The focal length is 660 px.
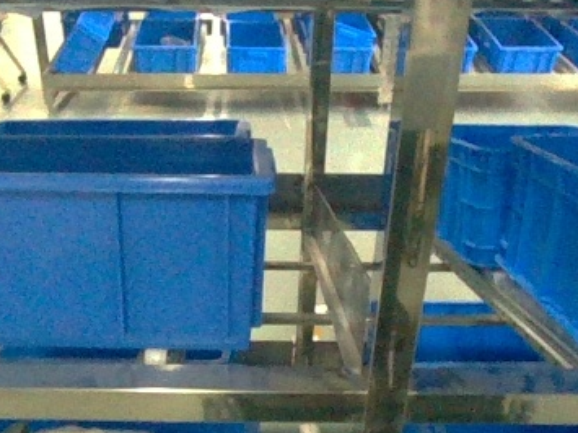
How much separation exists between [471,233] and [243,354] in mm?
364

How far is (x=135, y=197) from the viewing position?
561 mm

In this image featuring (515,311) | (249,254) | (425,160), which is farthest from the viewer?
(515,311)

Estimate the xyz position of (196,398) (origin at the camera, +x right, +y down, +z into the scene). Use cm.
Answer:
(-8.1, 15.9, 56.2)

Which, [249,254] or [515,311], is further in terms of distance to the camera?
[515,311]

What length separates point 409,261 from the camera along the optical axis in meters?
0.51

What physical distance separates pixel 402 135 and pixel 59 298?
1.102 ft

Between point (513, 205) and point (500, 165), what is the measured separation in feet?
0.21

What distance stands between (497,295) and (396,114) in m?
0.44

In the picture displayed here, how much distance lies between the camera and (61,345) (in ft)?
1.98

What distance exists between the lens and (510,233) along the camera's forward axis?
2.695 feet

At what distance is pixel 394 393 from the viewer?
0.56 meters

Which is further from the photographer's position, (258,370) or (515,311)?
(515,311)

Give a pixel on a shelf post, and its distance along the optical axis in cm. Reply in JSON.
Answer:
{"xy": [411, 236], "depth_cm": 50.2}

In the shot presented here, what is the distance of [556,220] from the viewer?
708 mm

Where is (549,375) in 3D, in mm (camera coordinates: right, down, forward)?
(242, 148, 612)

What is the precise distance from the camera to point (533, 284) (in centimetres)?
76.2

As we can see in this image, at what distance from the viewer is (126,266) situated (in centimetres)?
58.2
